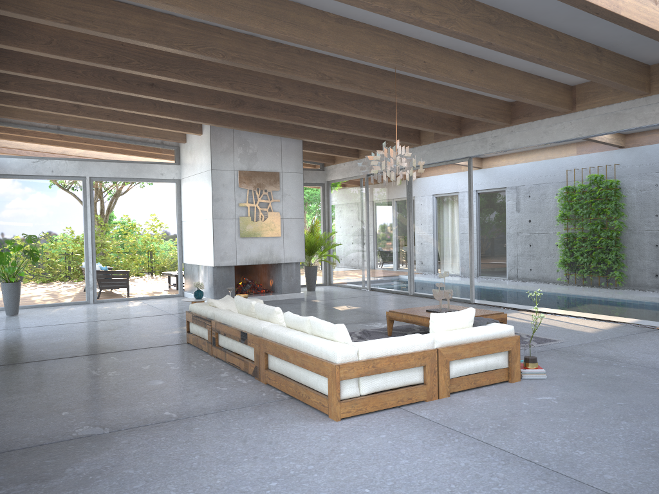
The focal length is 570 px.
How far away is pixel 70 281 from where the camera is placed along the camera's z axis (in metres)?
11.9

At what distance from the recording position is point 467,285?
10.8 meters

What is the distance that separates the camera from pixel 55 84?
9.24 metres

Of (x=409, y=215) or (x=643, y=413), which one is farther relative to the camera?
(x=409, y=215)

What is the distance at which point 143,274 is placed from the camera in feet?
41.6

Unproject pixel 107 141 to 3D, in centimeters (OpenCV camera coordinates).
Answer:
(-477, -226, 1225)

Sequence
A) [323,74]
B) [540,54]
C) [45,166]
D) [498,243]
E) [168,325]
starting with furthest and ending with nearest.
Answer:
[498,243] > [45,166] > [168,325] > [323,74] > [540,54]

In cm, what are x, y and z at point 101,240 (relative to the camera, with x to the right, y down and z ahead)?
(-488, -13, 1221)

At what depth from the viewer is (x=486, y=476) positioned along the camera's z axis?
3206mm

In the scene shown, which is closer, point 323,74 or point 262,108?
point 323,74

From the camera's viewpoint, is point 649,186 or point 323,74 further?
point 649,186

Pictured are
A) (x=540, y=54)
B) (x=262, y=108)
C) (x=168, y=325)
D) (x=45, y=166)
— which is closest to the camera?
(x=540, y=54)

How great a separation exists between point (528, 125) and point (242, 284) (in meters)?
6.58

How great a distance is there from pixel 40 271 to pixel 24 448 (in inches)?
344

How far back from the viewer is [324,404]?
435 cm

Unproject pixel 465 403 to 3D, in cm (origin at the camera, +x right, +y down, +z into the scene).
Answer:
(109, 125, 457)

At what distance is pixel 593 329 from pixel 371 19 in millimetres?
5003

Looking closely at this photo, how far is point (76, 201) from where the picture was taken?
1196 centimetres

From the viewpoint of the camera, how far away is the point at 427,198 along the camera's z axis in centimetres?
1172

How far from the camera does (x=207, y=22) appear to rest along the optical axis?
6.84 m

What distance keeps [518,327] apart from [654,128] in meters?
6.58

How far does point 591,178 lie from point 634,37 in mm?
6546

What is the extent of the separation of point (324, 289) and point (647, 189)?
7.40m
